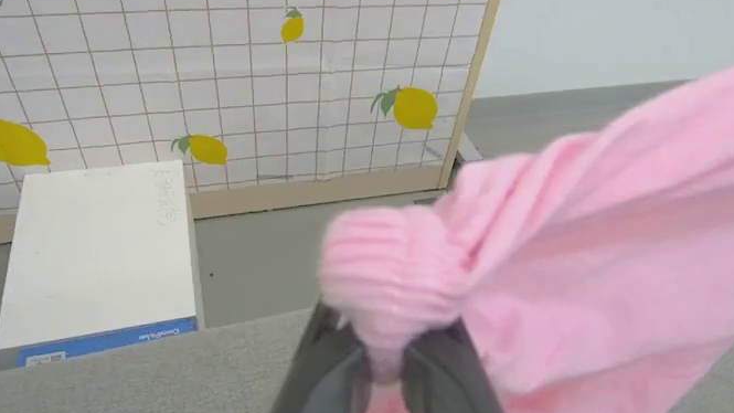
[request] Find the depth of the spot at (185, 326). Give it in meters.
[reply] approximately 0.641 meters
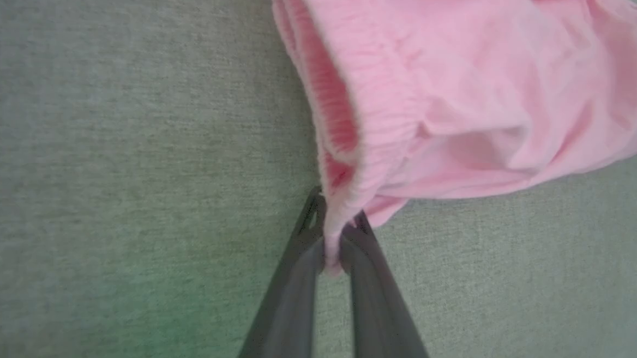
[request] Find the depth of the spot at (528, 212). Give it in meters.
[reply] approximately 0.152 meters
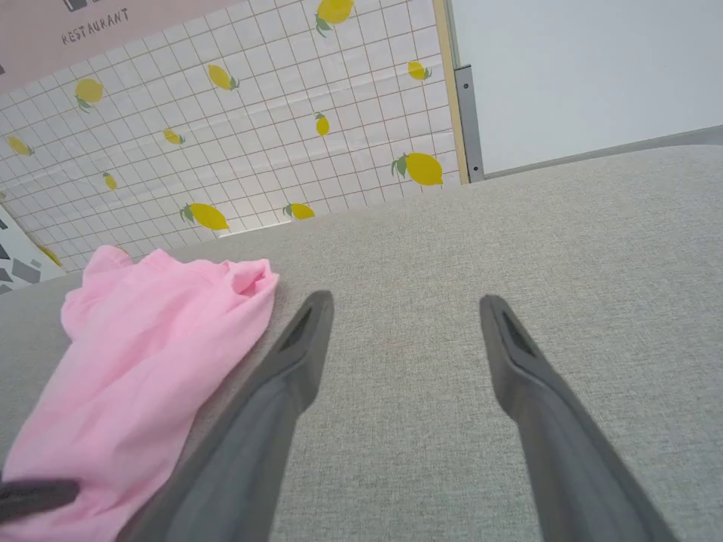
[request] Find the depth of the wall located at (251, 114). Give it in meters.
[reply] approximately 0.858 meters
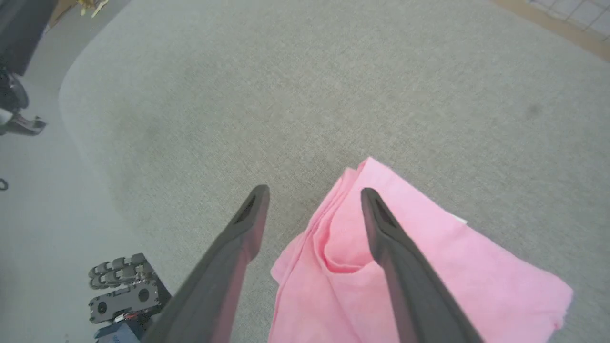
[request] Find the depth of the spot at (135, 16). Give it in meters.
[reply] approximately 0.362 meters
